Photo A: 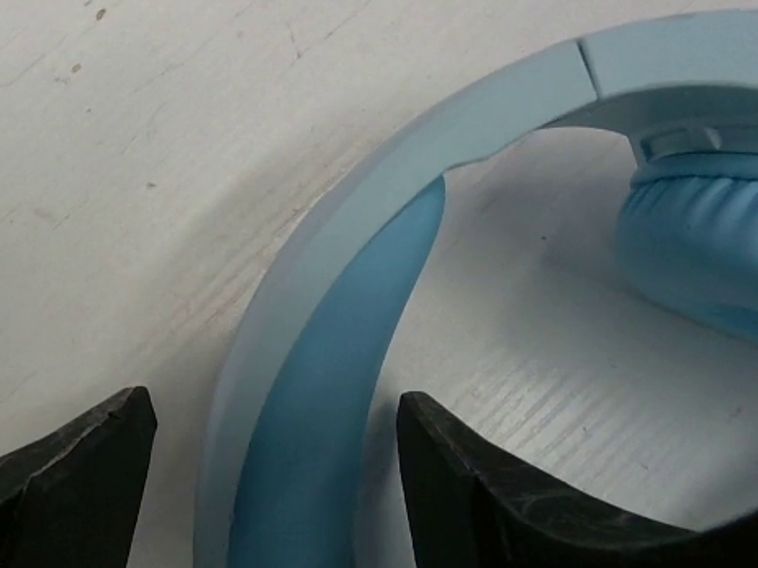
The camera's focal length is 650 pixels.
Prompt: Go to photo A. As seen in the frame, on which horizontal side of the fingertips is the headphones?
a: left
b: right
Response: b

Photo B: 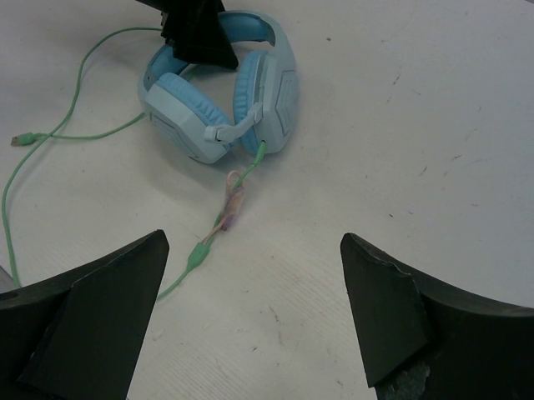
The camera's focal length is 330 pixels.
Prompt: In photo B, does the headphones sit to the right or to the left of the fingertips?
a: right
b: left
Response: b

